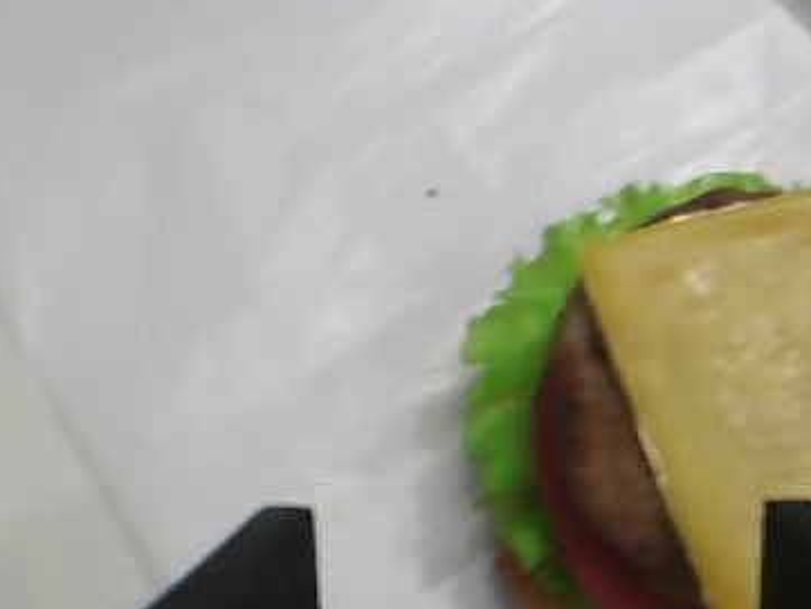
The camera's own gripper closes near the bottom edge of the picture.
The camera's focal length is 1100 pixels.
<question>Please check if the fingers are aligned to the dark brown rough meat patty seen at (605, 448) within 0.05m. Return a boolean.</question>
<answer>true</answer>
<question>Find: distance between gripper tips and the flat red tomato slice seen at (598, 569). Measure in m. Roughly is fine.</question>
<answer>0.08m</answer>
<question>Where along the depth axis is the dark brown rough meat patty seen at (605, 448), counting from the camera? Measure in m. Roughly is fine.</question>
<answer>0.19m</answer>
